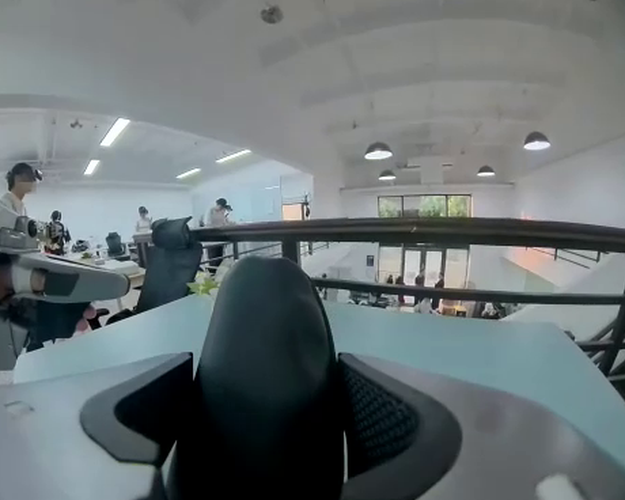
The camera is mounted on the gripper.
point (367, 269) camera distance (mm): 6641
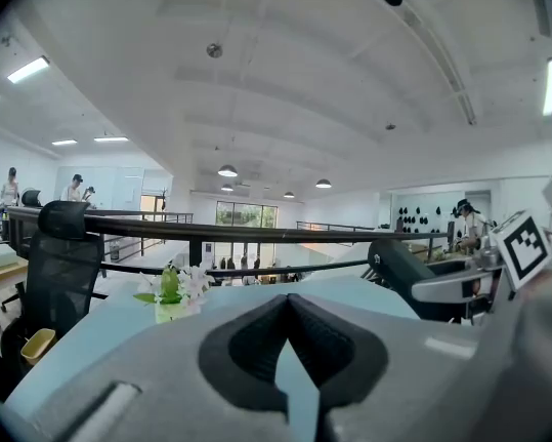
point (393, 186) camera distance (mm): 3758
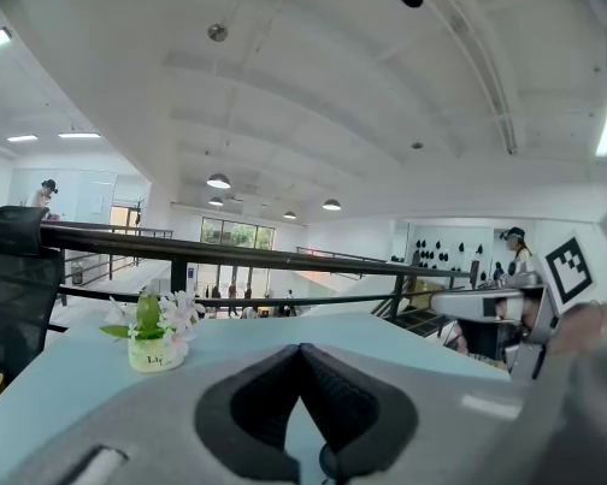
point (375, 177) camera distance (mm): 5310
